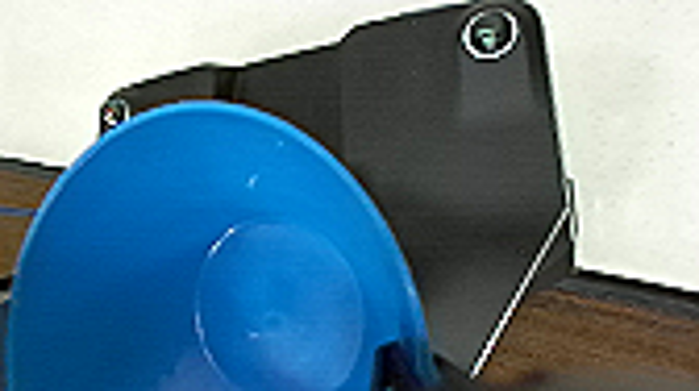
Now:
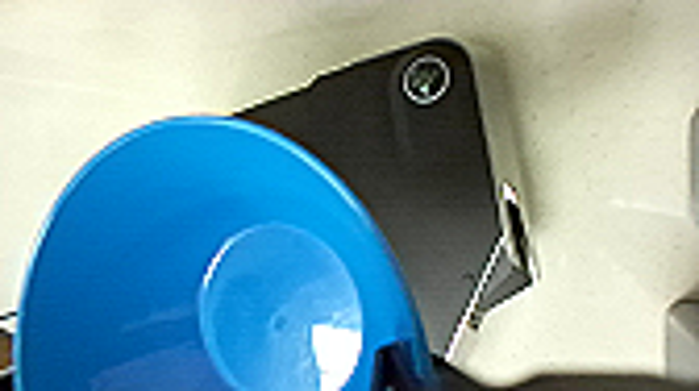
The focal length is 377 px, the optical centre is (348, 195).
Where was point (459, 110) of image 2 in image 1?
[526, 67]
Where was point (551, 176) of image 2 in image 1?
[574, 174]
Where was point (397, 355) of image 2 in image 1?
on the gripper
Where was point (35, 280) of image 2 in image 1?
on the gripper
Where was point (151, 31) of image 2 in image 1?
out of view
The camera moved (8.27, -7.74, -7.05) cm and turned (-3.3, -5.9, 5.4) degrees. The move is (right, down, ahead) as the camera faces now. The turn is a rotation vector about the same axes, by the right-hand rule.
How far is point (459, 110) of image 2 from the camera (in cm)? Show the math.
In image 1: (526, 67)
Lens distortion: small
With the camera's turn undone = (526, 67) rotated by (3.3, 5.9, -5.4) degrees = (566, 15)
Shift in x = 566 − 459 = 107 px
Pixels from centre = 566 − 348 = 218 px
Depth = (focal length × move right − pixels from centre × move ahead) / shift = (377 × 8.27 − 218 × (-7.05)) / 107 = (3117.79 − (-1536.9)) / 107 = 4654.69 / 107 = 43.5 cm
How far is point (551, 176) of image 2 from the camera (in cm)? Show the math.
In image 1: (574, 174)
Lens distortion: small
With the camera's turn undone = (574, 174) rotated by (3.3, 5.9, -5.4) degrees = (628, 125)
Shift in x = 628 − 551 = 77 px
Pixels from centre = 628 − 348 = 280 px
Depth = (focal length × move right − pixels from centre × move ahead) / shift = (377 × 8.27 − 280 × (-7.05)) / 77 = (3117.79 − (-1974)) / 77 = 5091.79 / 77 = 66.1 cm
